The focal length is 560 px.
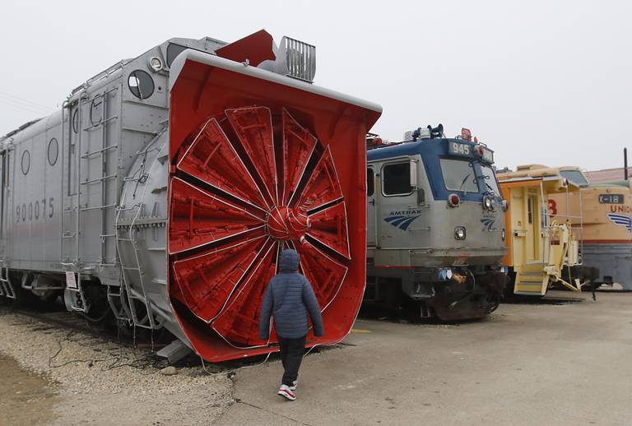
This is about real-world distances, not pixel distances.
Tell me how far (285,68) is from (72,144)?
3.65m

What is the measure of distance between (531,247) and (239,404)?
32.6 feet

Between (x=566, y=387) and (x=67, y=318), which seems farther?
(x=67, y=318)

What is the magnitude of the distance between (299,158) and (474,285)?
14.4 feet

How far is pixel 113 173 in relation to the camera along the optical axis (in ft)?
22.7

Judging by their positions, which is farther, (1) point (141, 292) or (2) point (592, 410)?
(1) point (141, 292)

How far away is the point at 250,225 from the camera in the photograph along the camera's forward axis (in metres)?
6.29

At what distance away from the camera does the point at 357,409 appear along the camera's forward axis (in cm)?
494

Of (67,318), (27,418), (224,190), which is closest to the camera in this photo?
(27,418)

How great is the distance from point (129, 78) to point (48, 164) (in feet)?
10.1

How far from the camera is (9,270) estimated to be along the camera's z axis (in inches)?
430

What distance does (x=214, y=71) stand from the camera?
18.8 ft

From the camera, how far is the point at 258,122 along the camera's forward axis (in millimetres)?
6473

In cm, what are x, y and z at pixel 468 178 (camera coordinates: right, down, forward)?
(270, -62, 988)

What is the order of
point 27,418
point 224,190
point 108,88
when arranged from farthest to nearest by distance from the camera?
1. point 108,88
2. point 224,190
3. point 27,418

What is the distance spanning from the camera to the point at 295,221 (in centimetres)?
628

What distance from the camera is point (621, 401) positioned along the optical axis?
16.8ft

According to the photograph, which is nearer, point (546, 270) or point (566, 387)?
point (566, 387)

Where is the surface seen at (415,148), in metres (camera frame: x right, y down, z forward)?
(1.72, -1.12, 9.70)

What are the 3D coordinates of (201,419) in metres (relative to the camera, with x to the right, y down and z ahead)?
(-0.97, 1.74, 4.70)

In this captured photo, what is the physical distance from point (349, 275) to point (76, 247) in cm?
371

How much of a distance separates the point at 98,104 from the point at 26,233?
3.69 metres

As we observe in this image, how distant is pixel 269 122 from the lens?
6531mm
